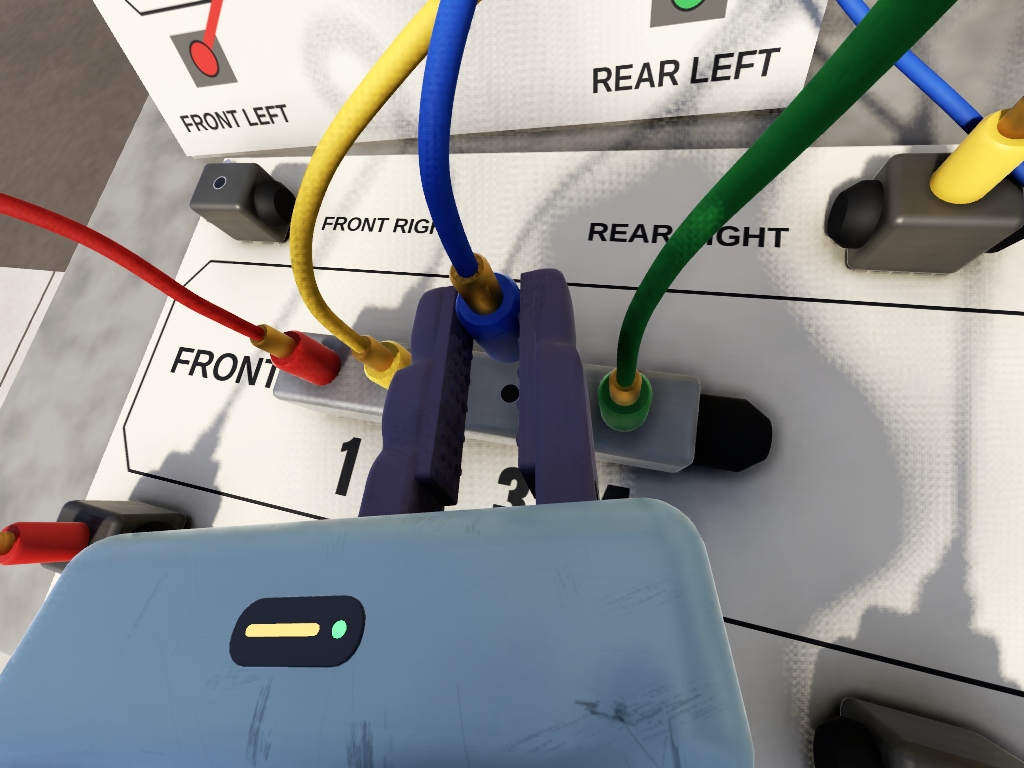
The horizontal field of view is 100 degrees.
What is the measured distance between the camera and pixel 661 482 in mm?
183

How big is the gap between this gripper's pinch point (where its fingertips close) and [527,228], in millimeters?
130

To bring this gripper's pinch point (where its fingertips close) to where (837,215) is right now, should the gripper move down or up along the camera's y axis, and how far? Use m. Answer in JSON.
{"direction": "up", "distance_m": 0.046}

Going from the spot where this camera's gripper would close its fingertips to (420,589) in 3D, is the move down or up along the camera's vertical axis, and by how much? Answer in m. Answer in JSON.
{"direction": "down", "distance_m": 0.050}

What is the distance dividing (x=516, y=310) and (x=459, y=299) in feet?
0.05

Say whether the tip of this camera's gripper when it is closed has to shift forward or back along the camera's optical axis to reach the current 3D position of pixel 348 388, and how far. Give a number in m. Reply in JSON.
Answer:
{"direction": "forward", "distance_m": 0.072}

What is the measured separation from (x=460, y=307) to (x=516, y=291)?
14 mm

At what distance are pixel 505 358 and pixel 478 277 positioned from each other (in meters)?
0.04

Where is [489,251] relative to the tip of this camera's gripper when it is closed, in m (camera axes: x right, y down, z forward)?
(-0.015, -0.048, 0.117)

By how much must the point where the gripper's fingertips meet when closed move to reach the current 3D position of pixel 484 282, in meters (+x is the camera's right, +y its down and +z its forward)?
(-0.009, 0.002, -0.023)

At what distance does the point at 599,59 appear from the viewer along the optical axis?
0.23 m

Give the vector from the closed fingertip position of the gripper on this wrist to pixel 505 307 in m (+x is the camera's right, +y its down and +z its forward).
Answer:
(-0.005, 0.005, -0.012)

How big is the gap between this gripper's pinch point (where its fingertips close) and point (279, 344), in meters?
0.10

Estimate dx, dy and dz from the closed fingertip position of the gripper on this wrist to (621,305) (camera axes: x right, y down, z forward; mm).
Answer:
(50, -14, 92)

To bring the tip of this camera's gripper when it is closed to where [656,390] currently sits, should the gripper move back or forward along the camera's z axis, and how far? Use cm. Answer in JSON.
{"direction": "forward", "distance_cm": 4.2}

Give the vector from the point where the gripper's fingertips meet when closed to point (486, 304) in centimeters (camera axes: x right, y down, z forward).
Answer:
(-0.9, 0.5, -1.6)

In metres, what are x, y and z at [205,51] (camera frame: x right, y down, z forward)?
(-0.198, -0.215, 0.278)

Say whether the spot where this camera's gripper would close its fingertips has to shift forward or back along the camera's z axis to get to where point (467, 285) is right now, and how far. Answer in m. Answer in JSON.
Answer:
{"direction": "back", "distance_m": 0.024}

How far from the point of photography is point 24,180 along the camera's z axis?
6.261 feet

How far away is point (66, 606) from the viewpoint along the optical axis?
0.07m
